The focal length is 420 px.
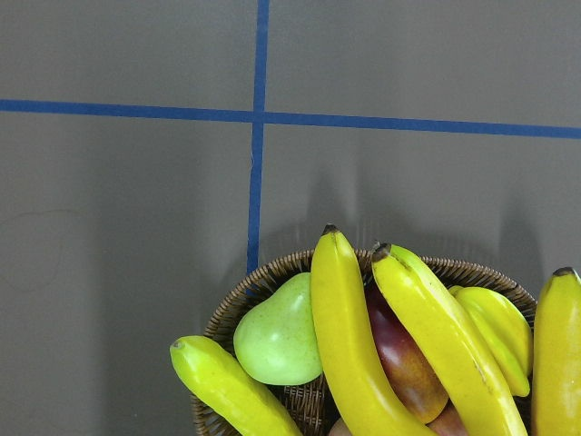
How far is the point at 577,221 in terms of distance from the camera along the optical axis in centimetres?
39.6

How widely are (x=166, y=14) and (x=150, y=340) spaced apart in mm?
291

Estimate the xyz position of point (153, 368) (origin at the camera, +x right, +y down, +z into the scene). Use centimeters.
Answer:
(-12.4, 13.7, 37.9)

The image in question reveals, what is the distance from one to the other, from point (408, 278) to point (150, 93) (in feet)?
0.885

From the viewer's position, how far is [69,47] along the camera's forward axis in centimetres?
36.7

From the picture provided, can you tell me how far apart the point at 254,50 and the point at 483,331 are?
0.988ft

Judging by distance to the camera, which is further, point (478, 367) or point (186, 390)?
point (186, 390)

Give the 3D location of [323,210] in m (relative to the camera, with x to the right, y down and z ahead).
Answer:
(0.030, -0.006, 0.383)

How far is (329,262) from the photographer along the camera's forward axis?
300 mm

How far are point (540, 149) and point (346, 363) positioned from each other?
27.6 cm

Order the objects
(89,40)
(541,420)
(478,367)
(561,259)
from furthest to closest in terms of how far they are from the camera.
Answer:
(561,259), (89,40), (541,420), (478,367)

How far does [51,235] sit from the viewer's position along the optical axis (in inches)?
14.62

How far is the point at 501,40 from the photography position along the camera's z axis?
0.388m

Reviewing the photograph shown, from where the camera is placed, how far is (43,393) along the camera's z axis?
374 millimetres

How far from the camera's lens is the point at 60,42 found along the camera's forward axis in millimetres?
367

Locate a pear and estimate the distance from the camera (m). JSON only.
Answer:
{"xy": [277, 331], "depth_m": 0.311}

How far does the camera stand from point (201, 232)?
14.89 inches

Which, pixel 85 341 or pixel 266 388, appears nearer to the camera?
pixel 266 388
